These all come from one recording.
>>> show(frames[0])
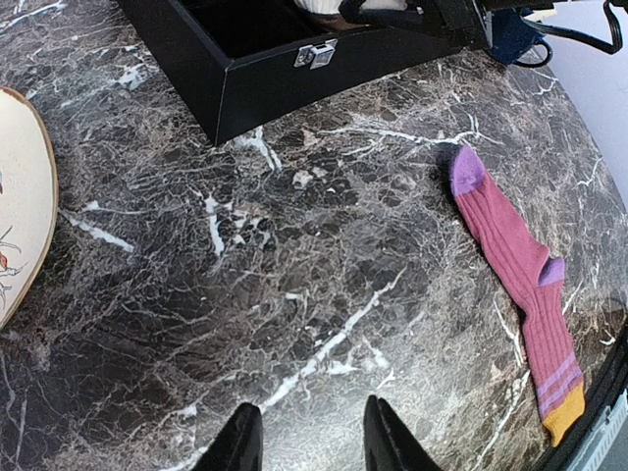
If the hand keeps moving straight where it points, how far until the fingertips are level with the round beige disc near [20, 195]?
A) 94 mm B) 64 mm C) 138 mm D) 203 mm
A
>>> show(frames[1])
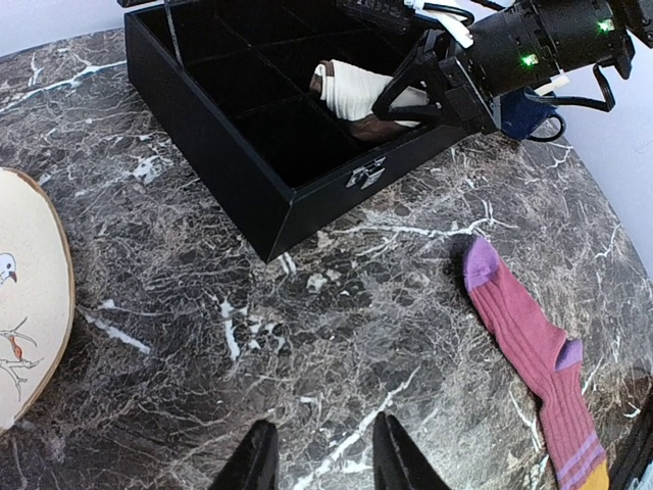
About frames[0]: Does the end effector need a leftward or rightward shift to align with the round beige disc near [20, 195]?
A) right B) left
B
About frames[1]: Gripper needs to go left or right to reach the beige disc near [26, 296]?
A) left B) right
A
